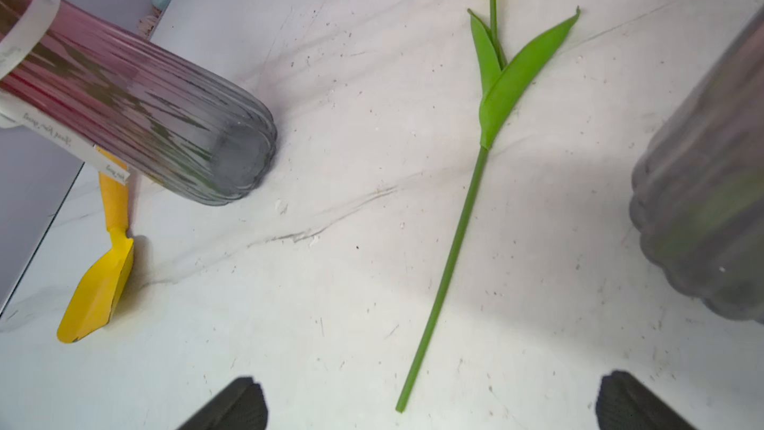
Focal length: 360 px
gripper nearer the stem at [484, 152] vs the yellow plastic scoop - the stem
